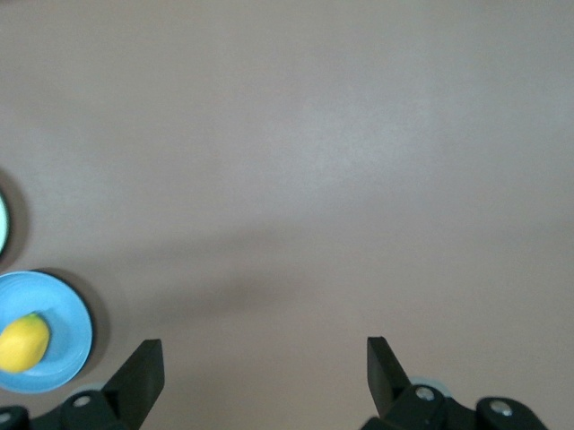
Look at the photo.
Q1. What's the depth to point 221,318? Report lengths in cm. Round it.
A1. 57cm.

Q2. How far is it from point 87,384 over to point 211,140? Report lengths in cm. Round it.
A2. 47cm

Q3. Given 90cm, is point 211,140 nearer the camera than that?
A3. Yes

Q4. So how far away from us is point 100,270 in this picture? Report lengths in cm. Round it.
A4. About 56cm from the camera.

